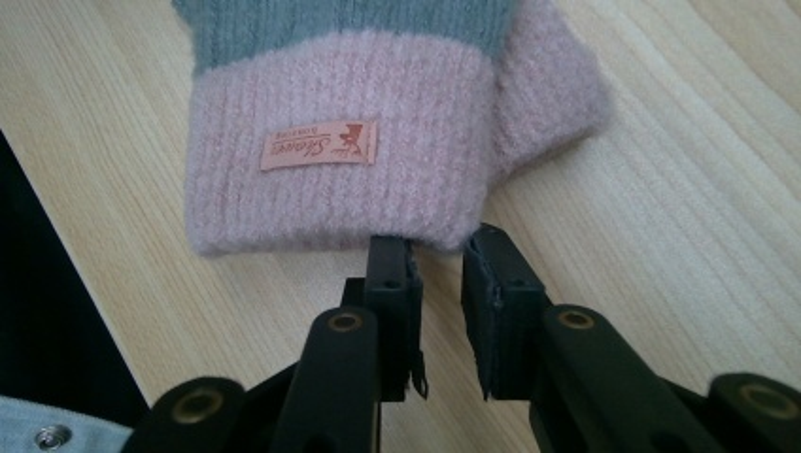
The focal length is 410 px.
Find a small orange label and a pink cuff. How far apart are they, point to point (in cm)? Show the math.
Small orange label: at (318, 144), depth ~ 9.9 cm
Pink cuff: at (340, 189), depth ~ 9.7 cm
Difference across the image ~ 1.2 cm
Depth difference = 9.9 - 9.7 = 0.2 cm
Distance = sqrt(difference across the image**2 + depth difference**2) = sqrt(1.2**2 + 0.2**2) = 1.2 cm
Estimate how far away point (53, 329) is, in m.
0.148
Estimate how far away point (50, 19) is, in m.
0.152
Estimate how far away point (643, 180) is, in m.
0.120
